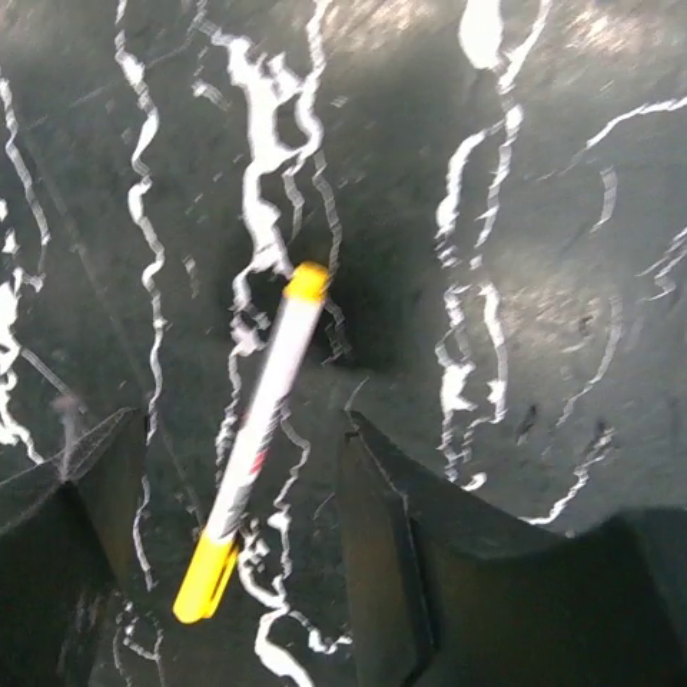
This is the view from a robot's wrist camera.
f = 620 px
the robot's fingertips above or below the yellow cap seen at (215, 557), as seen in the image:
above
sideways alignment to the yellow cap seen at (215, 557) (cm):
1.0 left
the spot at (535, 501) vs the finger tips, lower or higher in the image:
lower
